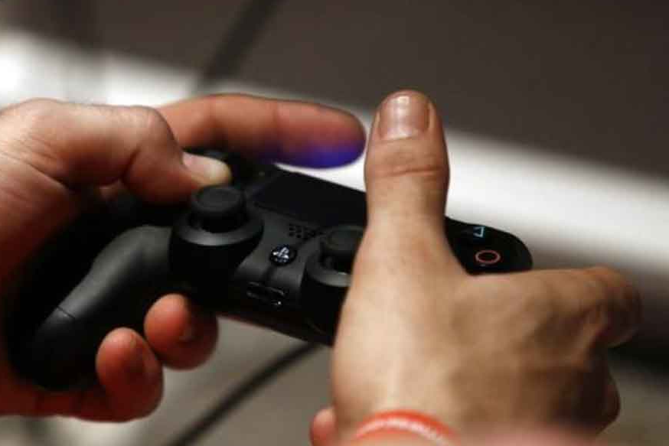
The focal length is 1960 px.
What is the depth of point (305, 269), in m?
0.564
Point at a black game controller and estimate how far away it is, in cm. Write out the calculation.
Position in the image: (210, 262)
Endpoints: (14, 305), (516, 239)
Size in the image = sqrt((516 - 14)^2 + (305 - 239)^2) = 506 px
True size ≈ 15.4 cm
Distance from the camera = focal length * true size / size in the image = 1960 * 15.4 / 506 = 59.7 cm
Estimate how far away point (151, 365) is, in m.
0.629
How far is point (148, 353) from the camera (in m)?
0.624
